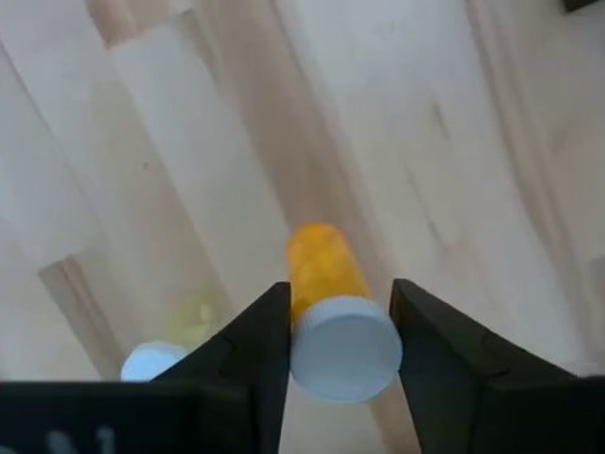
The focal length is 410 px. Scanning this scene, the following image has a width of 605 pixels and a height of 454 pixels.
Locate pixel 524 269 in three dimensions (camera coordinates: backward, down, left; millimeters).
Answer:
(-206, 21, -113)

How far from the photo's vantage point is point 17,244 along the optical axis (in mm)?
207

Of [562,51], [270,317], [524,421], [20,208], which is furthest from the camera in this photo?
[20,208]

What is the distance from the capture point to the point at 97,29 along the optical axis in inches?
7.21

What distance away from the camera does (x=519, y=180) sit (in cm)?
19.6

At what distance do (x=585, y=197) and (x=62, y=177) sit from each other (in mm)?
257

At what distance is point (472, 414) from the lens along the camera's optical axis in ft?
0.205

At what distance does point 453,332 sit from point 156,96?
0.561 ft

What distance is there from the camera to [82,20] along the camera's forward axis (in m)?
0.182

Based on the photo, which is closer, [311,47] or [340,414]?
[311,47]

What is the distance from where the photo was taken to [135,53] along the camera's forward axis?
18.5 centimetres

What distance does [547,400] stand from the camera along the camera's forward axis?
46 millimetres

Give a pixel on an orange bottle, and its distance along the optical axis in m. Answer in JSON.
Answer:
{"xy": [327, 309], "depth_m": 0.089}

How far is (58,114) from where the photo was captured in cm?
19.2

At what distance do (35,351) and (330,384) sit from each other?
0.675ft

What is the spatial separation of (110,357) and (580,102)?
10.67 inches

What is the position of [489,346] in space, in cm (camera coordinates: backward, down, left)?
(-6.8, 2.0, -3.1)

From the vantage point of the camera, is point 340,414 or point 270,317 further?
point 340,414
